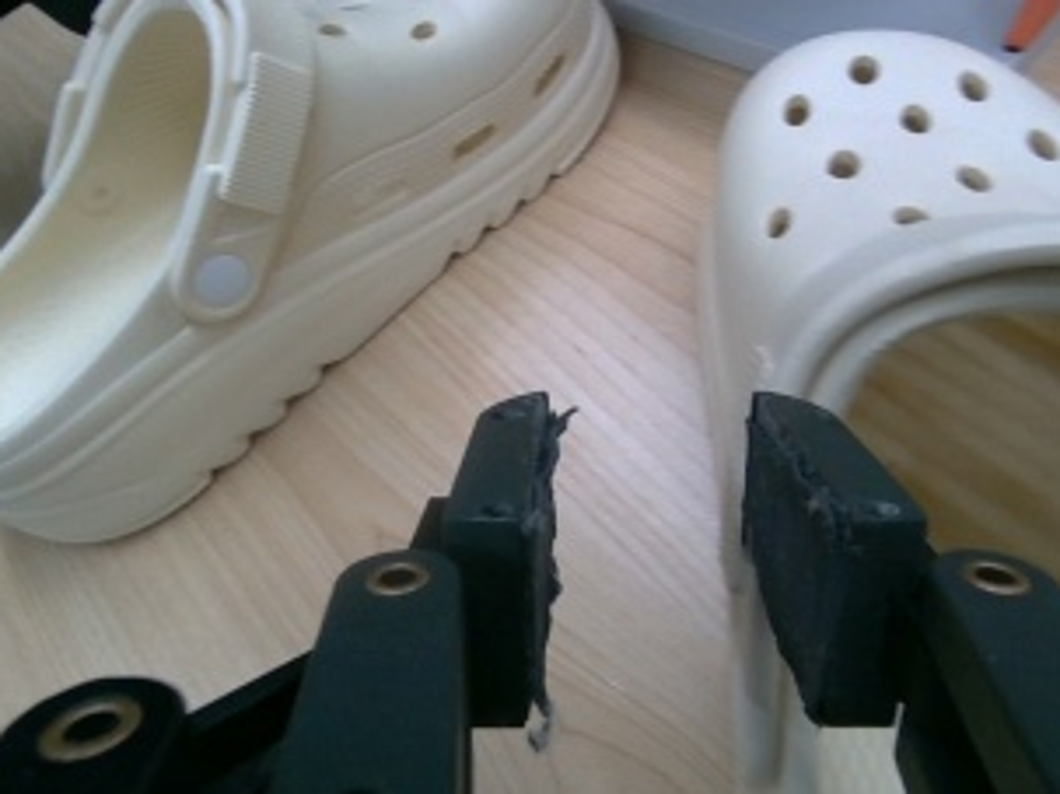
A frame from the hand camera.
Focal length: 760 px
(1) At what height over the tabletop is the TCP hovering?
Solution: ~8.8 cm
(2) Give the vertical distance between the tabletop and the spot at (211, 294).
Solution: ~5.2 cm
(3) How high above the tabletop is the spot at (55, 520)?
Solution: ~2.2 cm
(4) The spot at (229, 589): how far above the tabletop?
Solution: ~0.0 cm
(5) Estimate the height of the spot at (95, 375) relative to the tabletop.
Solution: ~5.1 cm
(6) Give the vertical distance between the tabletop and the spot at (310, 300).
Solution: ~2.9 cm
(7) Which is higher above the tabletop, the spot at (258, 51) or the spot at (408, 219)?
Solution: The spot at (258, 51)
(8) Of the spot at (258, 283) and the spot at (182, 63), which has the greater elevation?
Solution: The spot at (182, 63)
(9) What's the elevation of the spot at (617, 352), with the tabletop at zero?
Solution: ~0.0 cm
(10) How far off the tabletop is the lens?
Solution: ~18.9 cm
